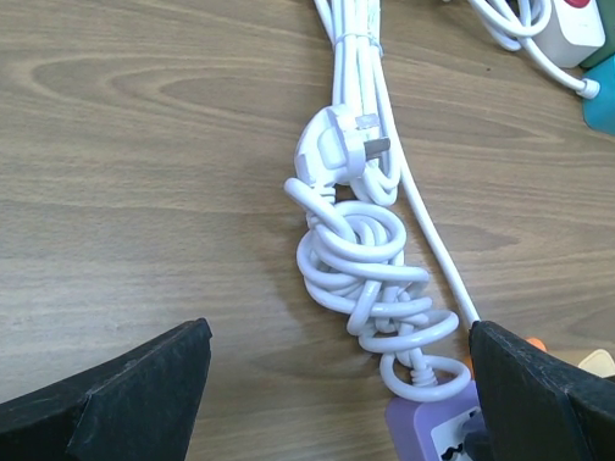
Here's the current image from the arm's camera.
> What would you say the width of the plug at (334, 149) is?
approximately 3.3 centimeters
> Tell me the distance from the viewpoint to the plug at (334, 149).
approximately 21.8 centimeters
